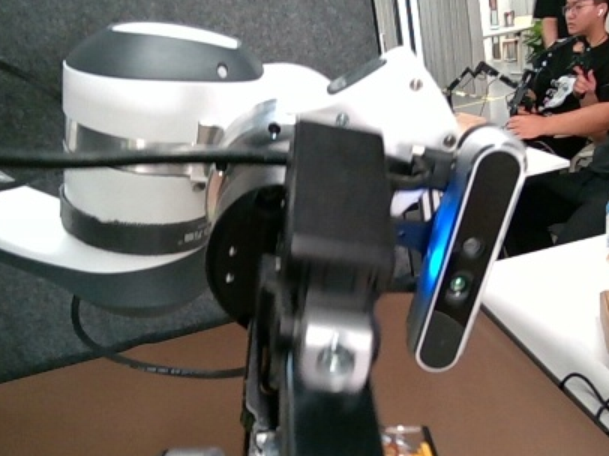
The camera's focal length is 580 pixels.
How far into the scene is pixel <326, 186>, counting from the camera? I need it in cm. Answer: 16.0 cm
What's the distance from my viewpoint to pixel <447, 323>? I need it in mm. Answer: 256 mm
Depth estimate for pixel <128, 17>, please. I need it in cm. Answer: 117.5 cm
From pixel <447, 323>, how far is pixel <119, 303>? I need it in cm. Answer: 19.9 cm
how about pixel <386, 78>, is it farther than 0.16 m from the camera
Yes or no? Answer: yes
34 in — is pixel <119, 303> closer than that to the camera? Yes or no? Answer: yes
